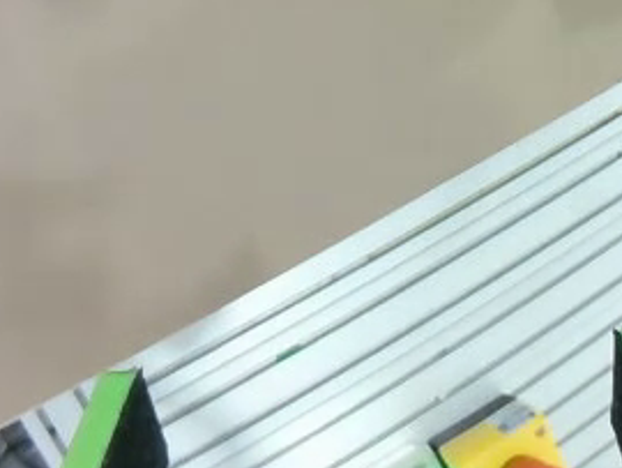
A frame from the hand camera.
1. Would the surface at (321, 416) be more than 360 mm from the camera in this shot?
yes
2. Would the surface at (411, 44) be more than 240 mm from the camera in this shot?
yes
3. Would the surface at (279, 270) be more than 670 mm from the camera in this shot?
no
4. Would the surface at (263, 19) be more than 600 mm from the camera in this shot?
no
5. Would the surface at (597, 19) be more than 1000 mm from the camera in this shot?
no
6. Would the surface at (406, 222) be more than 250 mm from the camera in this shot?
yes
